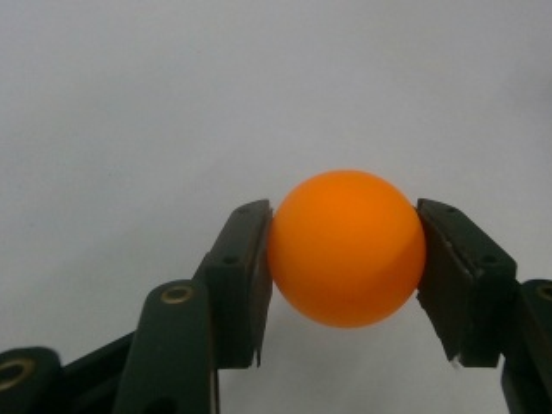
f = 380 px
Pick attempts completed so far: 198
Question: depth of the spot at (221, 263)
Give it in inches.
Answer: 2.9 inches

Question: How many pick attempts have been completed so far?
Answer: 198 pick attempts have been completed so far.

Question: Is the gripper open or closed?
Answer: Closed on a ball

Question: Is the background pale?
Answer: Yes, it is pale.

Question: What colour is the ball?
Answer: The ball is orange.

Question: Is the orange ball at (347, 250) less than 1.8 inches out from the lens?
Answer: no

